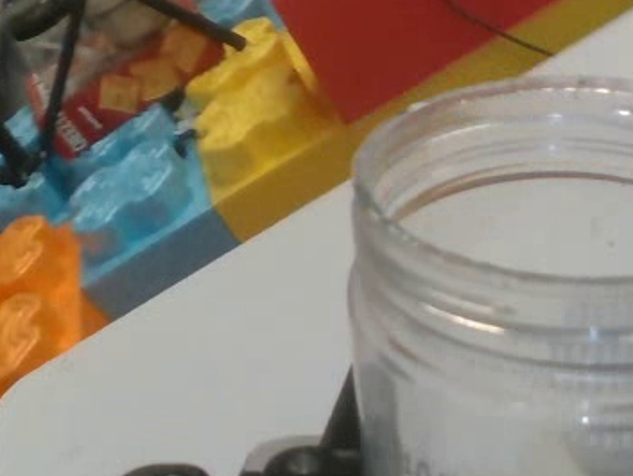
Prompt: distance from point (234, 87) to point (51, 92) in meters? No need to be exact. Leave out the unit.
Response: 0.18

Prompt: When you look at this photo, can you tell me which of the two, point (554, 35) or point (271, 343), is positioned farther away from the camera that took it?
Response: point (554, 35)

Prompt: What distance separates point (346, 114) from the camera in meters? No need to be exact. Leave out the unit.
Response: 0.97

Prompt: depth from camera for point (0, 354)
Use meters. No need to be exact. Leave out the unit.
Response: 0.90

